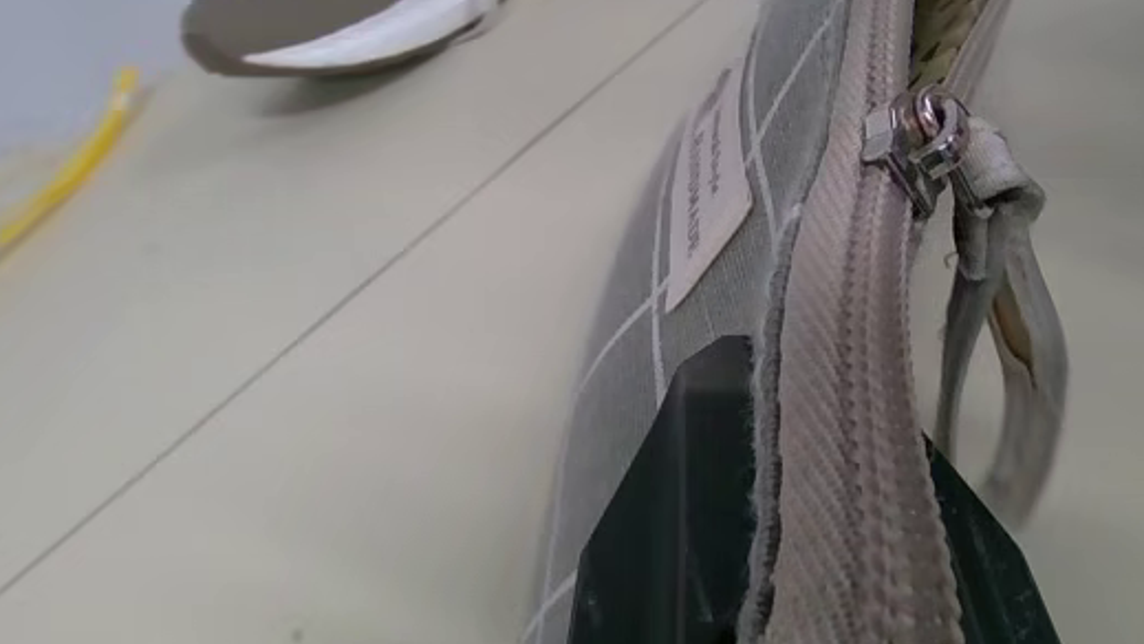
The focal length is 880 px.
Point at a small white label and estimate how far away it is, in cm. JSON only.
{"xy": [713, 199], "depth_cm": 12.5}
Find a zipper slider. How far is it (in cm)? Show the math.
Position in the image: (918, 137)
Opposite edges: (912, 92), (922, 217)
Size in pixels = √((922 - 912)² + (217 - 92)²) = 125 px
Real size ≈ 1.2 cm
Depth = focal length · real size / size in pixels = 880 · 1.2 / 125 = 8.4 cm
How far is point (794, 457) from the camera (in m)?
0.064
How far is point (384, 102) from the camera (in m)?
0.384
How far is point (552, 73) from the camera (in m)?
0.344
